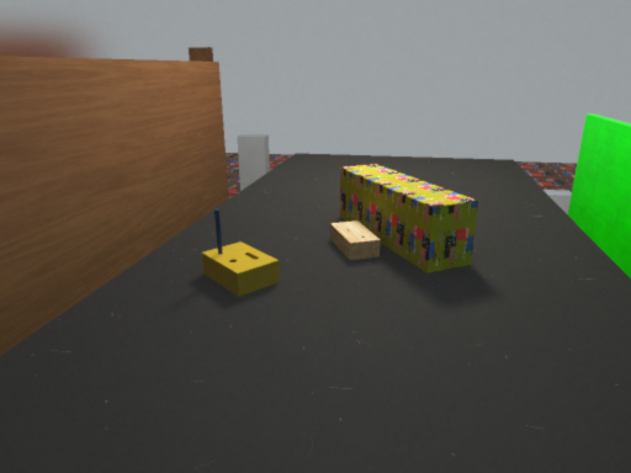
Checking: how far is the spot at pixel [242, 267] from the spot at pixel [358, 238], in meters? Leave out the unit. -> 0.18
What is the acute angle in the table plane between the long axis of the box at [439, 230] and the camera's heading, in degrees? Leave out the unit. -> 22
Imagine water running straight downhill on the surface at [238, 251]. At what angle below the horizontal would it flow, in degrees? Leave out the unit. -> 0
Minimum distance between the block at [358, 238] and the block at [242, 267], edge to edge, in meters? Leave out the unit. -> 0.11
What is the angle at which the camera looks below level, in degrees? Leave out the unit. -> 20
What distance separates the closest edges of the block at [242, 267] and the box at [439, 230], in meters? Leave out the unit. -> 0.18
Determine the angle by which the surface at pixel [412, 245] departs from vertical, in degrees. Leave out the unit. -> 0
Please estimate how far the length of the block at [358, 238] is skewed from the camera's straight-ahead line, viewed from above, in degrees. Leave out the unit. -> 16
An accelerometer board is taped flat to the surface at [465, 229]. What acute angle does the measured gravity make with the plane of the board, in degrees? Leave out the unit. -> 0
